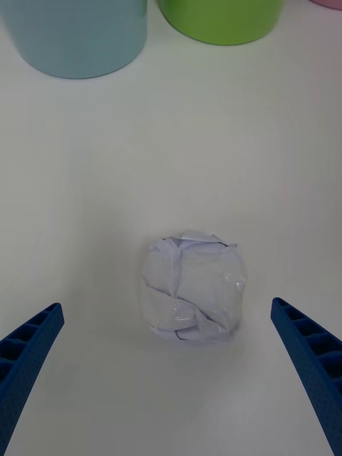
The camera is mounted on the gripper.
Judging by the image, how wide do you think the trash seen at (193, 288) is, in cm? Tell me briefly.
The width across the trash seen at (193, 288) works out to 6.5 cm.

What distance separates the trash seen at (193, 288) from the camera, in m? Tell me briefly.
The camera is separated from the trash seen at (193, 288) by 0.166 m.

